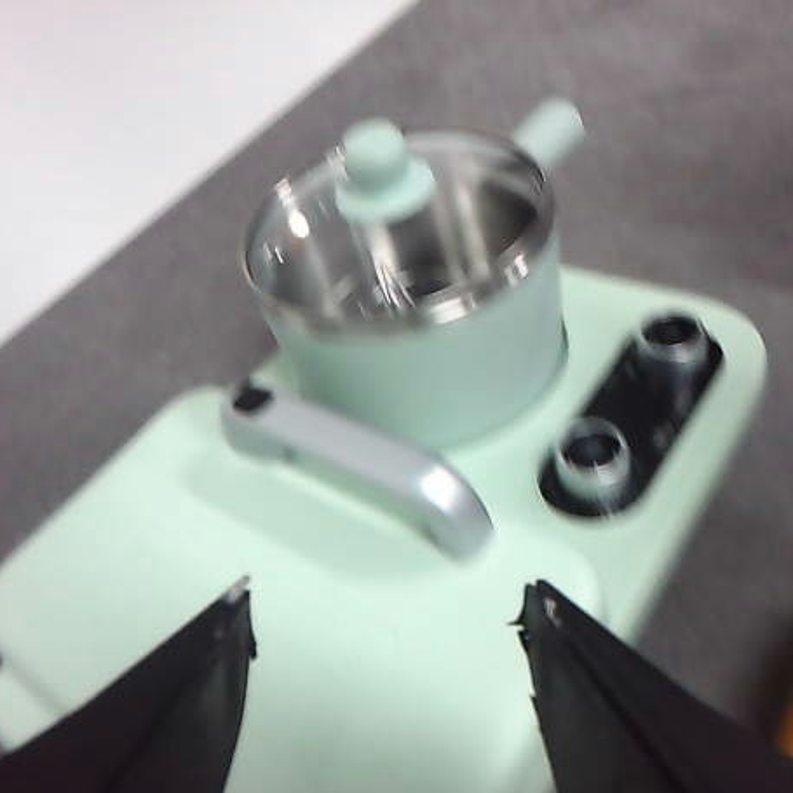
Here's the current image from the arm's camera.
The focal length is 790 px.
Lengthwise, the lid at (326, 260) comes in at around 15.7 cm.
